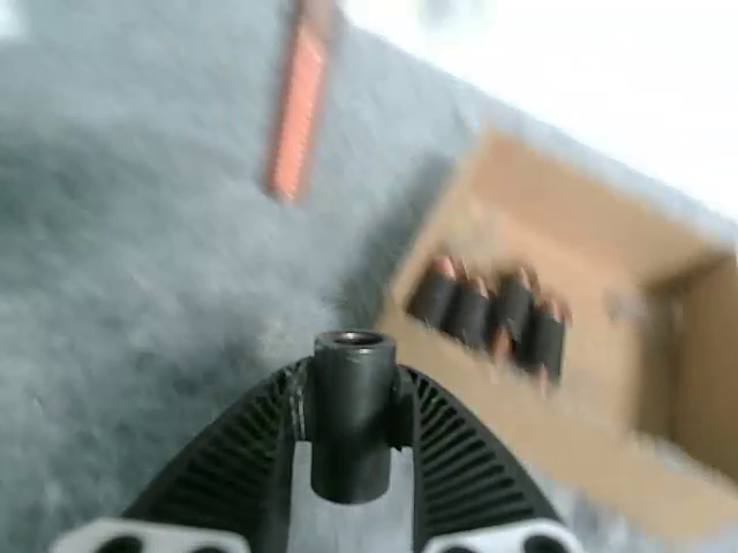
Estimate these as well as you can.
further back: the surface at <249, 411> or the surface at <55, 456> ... surface at <55, 456>
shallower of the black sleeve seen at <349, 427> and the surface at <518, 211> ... black sleeve seen at <349, 427>
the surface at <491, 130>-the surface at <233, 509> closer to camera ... surface at <233, 509>
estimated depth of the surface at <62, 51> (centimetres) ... 32.3
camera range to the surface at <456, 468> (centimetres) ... 9.1
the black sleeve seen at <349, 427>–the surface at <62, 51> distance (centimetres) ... 33.3
